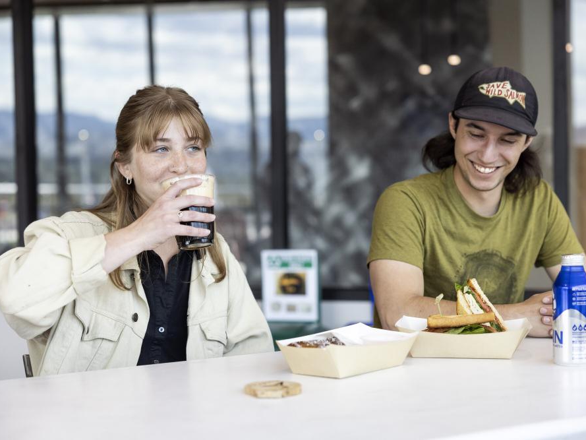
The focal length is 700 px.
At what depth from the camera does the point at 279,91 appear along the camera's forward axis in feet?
12.8

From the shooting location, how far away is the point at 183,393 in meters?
1.25

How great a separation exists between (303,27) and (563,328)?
12.6 feet

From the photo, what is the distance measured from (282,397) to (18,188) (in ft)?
11.1

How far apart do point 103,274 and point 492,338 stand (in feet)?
2.74

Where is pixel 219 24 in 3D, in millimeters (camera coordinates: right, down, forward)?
(-563, -1501, 5361)

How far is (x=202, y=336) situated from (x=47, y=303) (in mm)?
478

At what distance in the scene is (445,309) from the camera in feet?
5.87

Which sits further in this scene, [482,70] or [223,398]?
[482,70]

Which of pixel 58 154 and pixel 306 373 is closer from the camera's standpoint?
pixel 306 373

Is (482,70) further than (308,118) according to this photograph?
No

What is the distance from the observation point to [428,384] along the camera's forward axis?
127cm

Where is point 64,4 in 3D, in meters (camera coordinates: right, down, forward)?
(-1.78, -1.69, 5.46)

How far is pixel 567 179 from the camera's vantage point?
372 centimetres

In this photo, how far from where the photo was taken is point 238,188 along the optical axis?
17.1 ft

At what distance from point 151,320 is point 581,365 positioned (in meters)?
1.05

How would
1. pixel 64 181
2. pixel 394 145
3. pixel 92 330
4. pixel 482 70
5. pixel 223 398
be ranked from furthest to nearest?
pixel 64 181, pixel 394 145, pixel 482 70, pixel 92 330, pixel 223 398

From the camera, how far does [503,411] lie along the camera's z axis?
1096 millimetres

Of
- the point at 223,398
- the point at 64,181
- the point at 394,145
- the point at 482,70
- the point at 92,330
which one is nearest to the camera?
the point at 223,398

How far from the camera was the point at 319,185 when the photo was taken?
4.73 m

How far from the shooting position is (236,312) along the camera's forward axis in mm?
1932

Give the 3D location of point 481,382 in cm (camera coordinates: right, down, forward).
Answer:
(35, 30, 128)

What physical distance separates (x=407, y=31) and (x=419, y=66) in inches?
10.1
